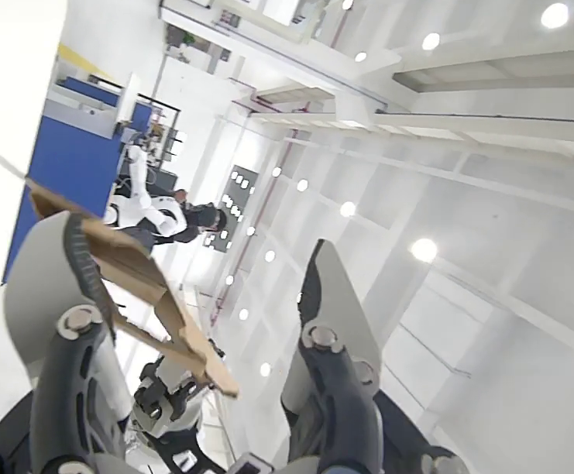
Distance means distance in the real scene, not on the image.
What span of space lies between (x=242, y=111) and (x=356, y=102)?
260.4cm

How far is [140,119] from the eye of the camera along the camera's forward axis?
294.2 cm

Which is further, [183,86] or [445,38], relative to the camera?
[183,86]

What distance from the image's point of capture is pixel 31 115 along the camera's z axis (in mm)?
534

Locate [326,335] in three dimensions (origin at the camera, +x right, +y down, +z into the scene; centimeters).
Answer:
(0.9, 2.4, 9.2)

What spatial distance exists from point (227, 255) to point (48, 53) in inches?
311.37

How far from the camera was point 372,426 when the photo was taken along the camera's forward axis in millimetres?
77

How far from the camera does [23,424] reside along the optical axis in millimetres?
66

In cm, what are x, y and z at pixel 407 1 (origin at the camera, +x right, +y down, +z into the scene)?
(184.9, -364.3, 618.1)

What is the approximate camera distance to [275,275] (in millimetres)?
7659

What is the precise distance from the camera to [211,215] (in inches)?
108.47

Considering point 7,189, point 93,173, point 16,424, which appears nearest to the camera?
point 16,424

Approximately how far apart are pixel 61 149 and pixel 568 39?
16.557 feet

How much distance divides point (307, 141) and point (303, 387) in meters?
8.406

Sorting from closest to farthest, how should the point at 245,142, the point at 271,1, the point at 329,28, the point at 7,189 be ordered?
the point at 7,189 < the point at 271,1 < the point at 329,28 < the point at 245,142

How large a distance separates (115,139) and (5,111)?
720 millimetres

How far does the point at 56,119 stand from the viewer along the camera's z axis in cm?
105.5

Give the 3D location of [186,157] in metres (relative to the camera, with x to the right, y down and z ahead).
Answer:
(-2.083, -1.679, 7.614)

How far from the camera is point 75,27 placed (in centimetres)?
261.5

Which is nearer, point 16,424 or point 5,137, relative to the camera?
point 16,424

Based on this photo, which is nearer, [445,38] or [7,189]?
[7,189]

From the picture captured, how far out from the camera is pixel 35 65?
1.613 feet

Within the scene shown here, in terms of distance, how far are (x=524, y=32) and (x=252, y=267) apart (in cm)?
590.5
